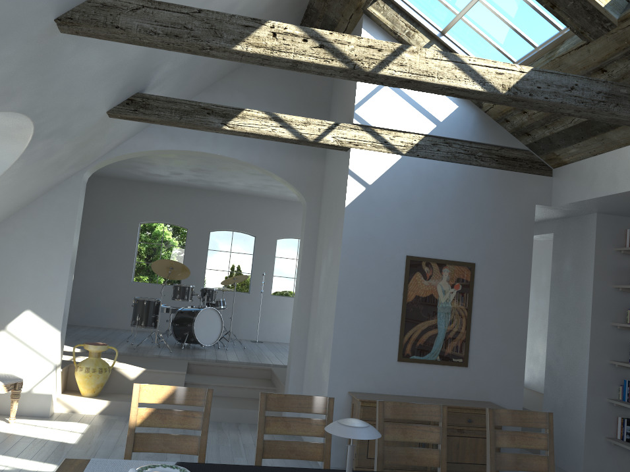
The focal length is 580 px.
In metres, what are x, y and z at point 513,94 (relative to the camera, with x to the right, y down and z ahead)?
(1.35, -0.97, 4.01)

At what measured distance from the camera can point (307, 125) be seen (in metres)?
5.76

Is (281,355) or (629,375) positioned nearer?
(629,375)

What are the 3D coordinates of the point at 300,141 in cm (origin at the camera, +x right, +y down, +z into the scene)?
(-15, -94, 581)

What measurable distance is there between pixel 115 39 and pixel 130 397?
15.3 ft

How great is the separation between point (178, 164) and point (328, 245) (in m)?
4.09

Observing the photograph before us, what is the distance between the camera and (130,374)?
7.15 m

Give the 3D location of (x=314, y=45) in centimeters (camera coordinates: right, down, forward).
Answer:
(0, -123, 376)

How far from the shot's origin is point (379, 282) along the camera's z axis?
577 cm

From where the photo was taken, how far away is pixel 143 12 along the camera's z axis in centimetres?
357

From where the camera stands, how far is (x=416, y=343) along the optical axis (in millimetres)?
5797

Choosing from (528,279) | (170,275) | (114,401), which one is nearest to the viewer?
(528,279)

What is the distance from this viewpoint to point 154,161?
941 centimetres

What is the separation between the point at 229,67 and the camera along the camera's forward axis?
6668 millimetres

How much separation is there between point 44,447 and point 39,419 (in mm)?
1065

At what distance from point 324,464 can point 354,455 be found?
192 centimetres

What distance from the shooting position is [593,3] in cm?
408

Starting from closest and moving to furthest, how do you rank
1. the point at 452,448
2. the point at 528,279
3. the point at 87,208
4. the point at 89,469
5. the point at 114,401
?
the point at 89,469 < the point at 452,448 < the point at 528,279 < the point at 114,401 < the point at 87,208

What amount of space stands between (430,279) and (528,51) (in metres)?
2.33

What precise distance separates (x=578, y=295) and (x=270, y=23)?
4624mm

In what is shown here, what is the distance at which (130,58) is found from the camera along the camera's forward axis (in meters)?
4.67

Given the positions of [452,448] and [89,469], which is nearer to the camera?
[89,469]

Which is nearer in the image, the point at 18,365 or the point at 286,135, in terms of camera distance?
the point at 286,135
